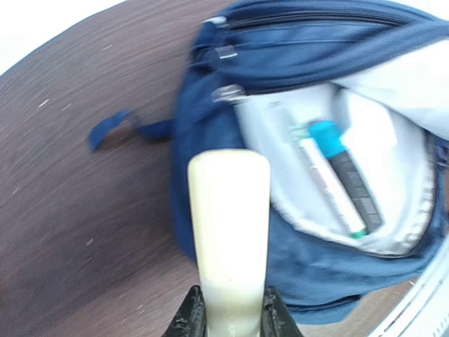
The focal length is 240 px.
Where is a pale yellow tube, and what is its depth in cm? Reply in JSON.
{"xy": [228, 179], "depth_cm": 6.3}
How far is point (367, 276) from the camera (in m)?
0.14
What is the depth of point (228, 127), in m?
0.14
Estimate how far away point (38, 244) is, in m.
0.22
